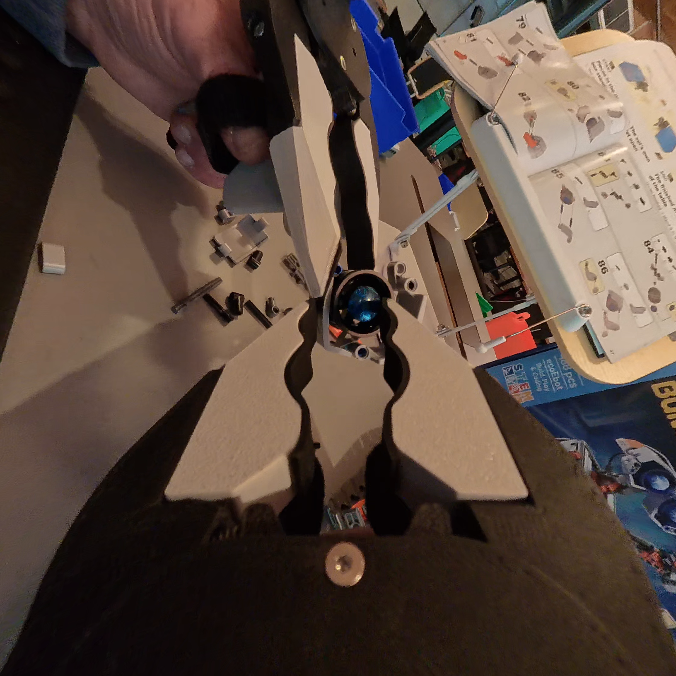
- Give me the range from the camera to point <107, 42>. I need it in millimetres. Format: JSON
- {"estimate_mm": 172}
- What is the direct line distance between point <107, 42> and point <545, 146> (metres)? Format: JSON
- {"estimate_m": 0.330}
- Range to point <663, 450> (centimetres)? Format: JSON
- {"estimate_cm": 29.5}
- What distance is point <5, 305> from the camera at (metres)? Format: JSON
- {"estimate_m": 0.140}
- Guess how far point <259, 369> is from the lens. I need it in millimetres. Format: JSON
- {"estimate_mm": 94}
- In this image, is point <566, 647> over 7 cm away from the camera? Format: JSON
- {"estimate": false}
